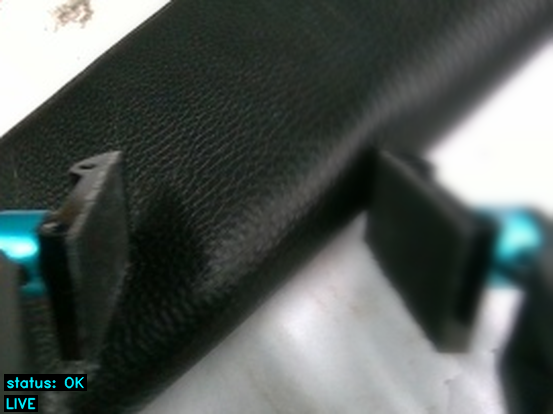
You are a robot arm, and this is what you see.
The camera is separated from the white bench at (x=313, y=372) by 9.7 cm.
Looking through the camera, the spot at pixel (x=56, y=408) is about 8.0 cm away.
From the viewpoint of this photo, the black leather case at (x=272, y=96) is 10.4 cm away.
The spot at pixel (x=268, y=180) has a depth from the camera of 10.0 cm.
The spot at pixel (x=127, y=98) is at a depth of 11.8 cm.
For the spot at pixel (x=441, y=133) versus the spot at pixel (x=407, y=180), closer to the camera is the spot at pixel (x=407, y=180).
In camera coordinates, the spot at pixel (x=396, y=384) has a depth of 9.4 cm.
